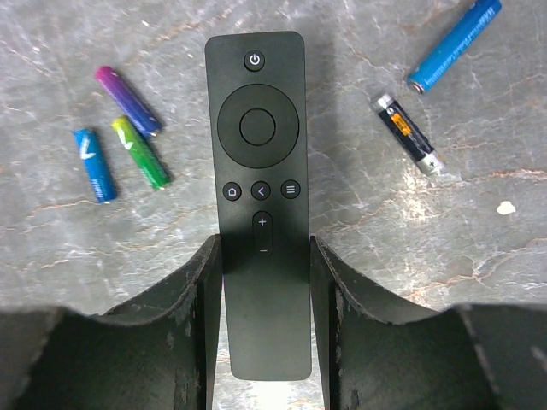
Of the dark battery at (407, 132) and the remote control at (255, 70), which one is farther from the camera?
The dark battery.
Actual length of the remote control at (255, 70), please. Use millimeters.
148 mm.
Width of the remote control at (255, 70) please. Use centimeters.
3.7 cm.
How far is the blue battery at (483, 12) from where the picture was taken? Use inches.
5.2 in.
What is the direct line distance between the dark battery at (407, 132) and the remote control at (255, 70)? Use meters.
0.072 m.
